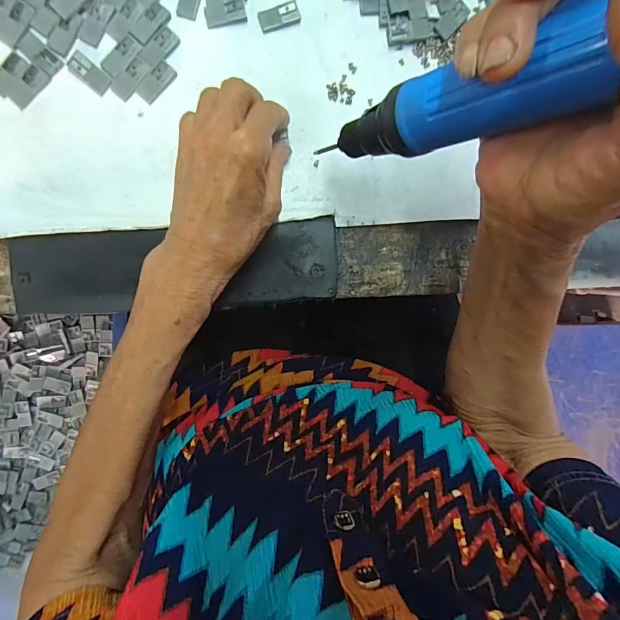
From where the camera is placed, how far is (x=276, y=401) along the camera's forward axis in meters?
0.305

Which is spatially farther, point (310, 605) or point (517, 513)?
point (517, 513)

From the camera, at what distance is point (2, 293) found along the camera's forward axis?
24.3 cm

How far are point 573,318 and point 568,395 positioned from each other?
8.78 inches

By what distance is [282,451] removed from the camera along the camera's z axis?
0.267 meters

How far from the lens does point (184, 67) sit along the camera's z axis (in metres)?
0.247

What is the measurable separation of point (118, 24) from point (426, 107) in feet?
0.711

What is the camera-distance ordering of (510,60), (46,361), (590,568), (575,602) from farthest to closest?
1. (46,361)
2. (590,568)
3. (575,602)
4. (510,60)

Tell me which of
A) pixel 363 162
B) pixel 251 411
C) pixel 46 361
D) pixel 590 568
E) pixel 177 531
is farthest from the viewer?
pixel 46 361

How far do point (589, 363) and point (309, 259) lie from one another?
0.980 metres

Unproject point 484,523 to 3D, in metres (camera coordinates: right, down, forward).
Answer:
(0.088, 0.108, 0.212)

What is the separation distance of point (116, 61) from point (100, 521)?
0.285m

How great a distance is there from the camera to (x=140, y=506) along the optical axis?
258 millimetres

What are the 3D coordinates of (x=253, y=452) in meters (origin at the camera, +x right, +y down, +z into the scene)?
(-0.040, 0.095, 0.265)

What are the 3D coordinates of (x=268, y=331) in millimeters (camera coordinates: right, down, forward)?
(-43, 20, 380)

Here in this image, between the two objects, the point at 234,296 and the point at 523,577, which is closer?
the point at 523,577

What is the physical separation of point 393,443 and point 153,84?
284 millimetres

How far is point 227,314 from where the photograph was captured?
1.181 feet

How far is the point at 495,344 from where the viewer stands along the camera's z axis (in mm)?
239

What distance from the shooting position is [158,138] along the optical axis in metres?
0.250

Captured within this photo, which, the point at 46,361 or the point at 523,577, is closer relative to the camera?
the point at 523,577

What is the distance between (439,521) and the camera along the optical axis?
21.9cm

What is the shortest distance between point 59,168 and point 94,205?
0.114 ft
